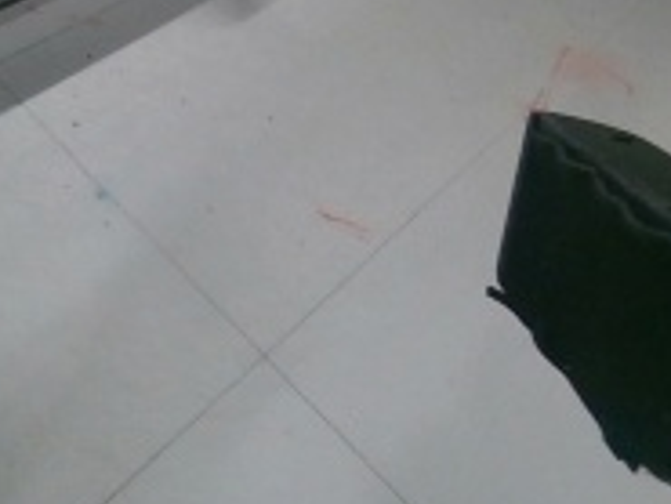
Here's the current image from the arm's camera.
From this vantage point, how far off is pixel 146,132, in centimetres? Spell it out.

eighteen centimetres

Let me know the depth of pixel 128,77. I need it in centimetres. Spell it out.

nineteen centimetres

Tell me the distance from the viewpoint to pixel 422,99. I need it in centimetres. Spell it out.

twenty-two centimetres

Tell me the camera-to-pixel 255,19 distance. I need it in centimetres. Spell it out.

twenty-one centimetres

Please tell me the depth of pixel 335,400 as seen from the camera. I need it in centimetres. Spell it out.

sixteen centimetres

